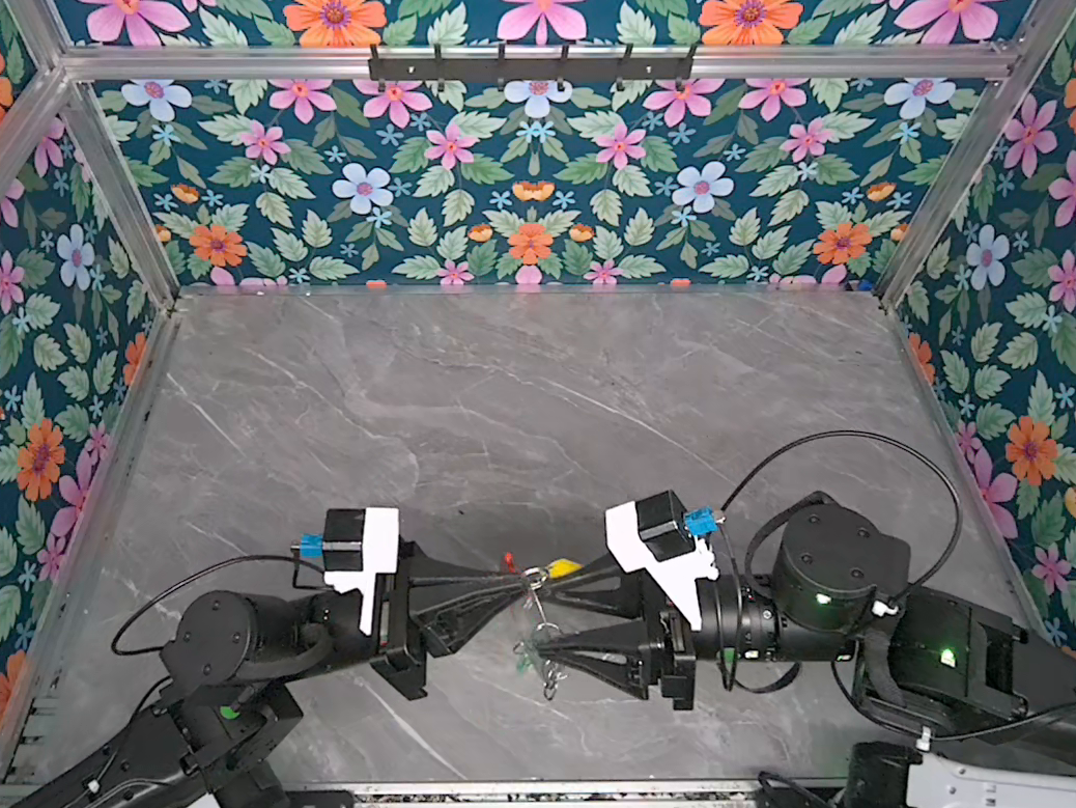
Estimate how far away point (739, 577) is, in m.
0.516
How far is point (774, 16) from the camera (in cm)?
92.0
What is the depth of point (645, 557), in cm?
46.4
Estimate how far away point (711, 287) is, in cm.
126.1
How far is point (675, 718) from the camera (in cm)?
82.7
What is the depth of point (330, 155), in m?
1.074
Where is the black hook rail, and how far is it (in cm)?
(504, 67), 94.5 cm
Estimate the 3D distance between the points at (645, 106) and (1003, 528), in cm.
74.1
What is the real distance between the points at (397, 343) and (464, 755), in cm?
58.1
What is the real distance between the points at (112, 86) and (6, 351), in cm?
36.5
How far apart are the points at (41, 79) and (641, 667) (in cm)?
94.8
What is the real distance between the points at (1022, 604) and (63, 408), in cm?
126.5
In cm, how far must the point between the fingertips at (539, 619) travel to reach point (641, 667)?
7.5
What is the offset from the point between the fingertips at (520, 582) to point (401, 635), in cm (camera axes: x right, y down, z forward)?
-7.9, 2.6, -2.9
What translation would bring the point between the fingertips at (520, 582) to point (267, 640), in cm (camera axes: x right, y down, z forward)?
-16.5, 2.8, -3.4
